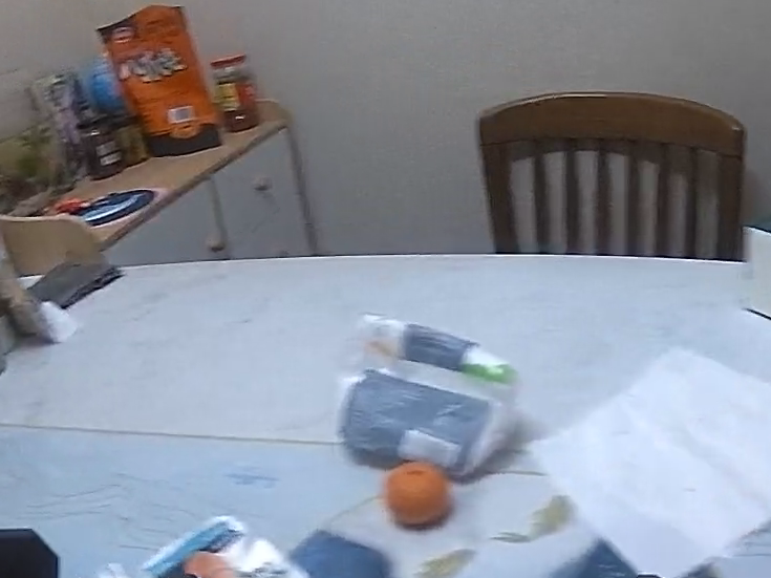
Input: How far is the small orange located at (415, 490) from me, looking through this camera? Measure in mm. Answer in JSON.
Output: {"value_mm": 433}
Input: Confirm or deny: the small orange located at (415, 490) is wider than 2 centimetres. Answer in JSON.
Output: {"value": true}
